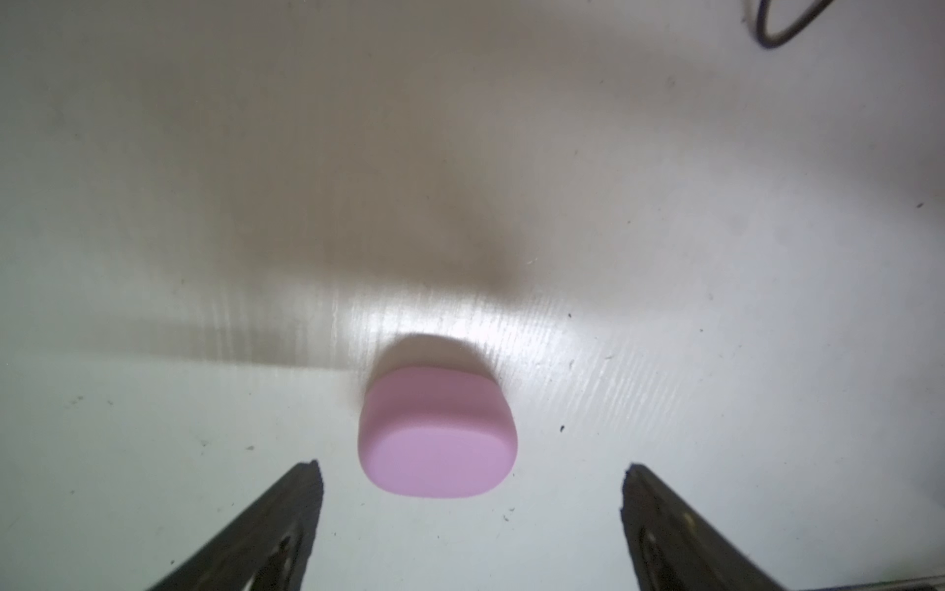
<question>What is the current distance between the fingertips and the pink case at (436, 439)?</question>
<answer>0.018 m</answer>
